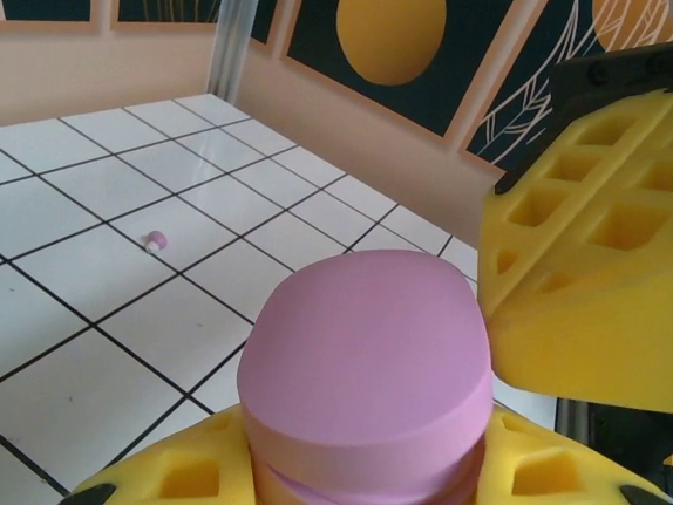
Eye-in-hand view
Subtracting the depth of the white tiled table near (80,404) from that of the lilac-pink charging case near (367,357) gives -25.7 cm.
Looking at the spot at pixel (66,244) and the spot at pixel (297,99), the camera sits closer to the spot at pixel (66,244).
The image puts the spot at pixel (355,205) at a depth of 70.0 cm.
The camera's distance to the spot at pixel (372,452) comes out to 5.7 cm.
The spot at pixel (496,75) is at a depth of 68.3 cm.
